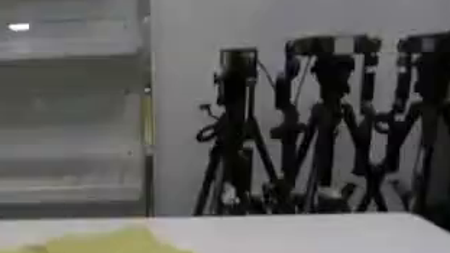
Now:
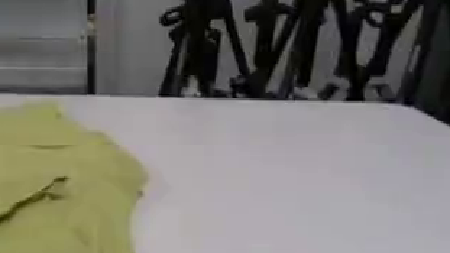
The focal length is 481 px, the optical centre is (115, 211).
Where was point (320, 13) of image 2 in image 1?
[334, 128]
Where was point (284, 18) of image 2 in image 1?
[303, 133]
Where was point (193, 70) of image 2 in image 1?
[229, 179]
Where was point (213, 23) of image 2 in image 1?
[245, 144]
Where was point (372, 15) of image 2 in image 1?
[379, 124]
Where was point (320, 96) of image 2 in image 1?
[342, 193]
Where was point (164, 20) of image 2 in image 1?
[200, 137]
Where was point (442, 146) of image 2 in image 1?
[438, 250]
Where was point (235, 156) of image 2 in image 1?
out of view
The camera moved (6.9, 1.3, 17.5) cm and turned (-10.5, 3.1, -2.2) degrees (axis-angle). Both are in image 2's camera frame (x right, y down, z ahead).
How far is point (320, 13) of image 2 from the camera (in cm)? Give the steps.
Same point in image 1: (334, 128)
Lens distortion: small
Without the rotation = (334, 128) rotated by (10.5, -3.1, 2.2) degrees = (318, 45)
Shift in y = 45 − 13 = 32 px
Pixels from centre = 45 − 211 = -166 px
Depth = (focal length × move down − pixels from centre × move ahead) ÷ shift = (481 × 1.3 − (-166) × 17.5) ÷ 32 = (625.3 − (-2905)) ÷ 32 = 3530.3 ÷ 32 = 110.3 cm
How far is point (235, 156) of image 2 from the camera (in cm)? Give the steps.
Same point in image 1: out of view, so can't triangulate
Depth by eye ≈ 41.8 cm
